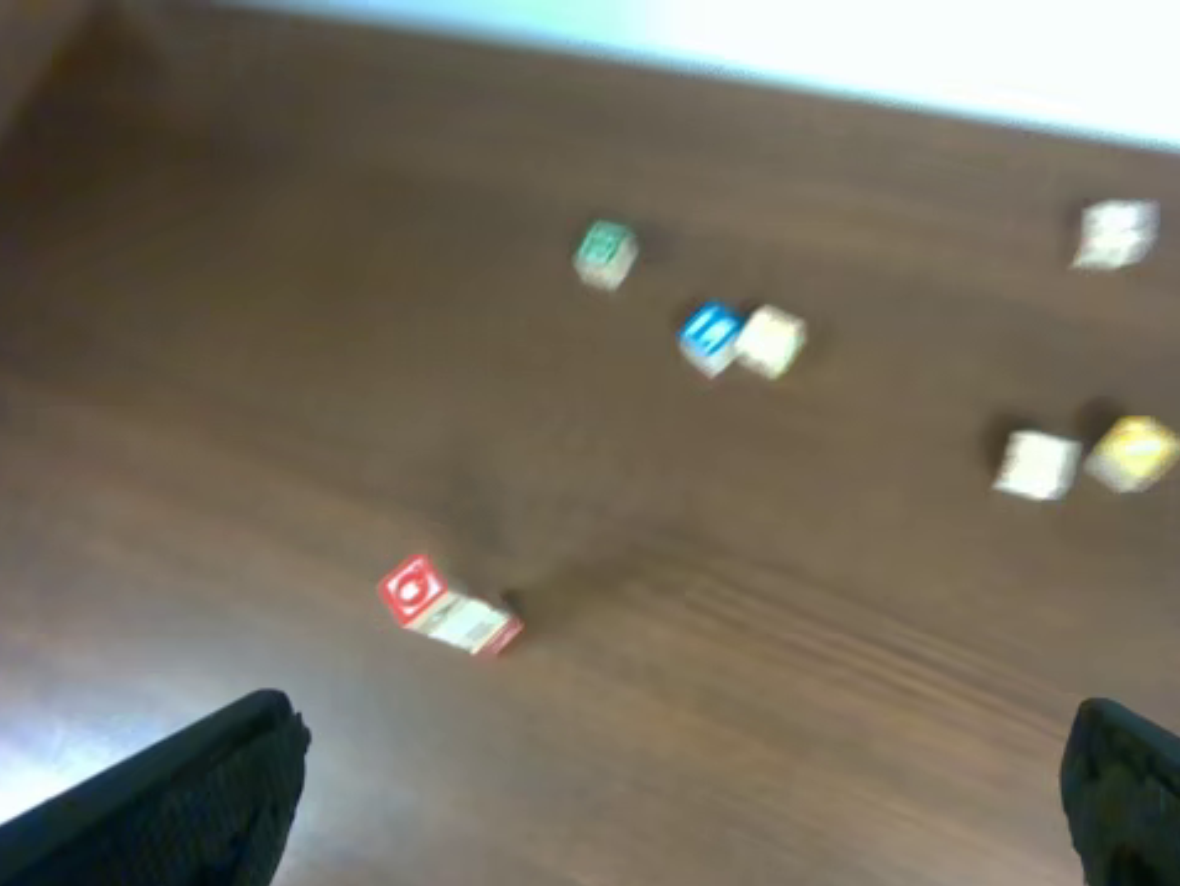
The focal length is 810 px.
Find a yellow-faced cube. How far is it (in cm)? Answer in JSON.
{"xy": [1139, 449], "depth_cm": 47.2}
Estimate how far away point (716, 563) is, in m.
0.52
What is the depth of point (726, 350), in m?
0.55
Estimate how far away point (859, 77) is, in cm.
61.8
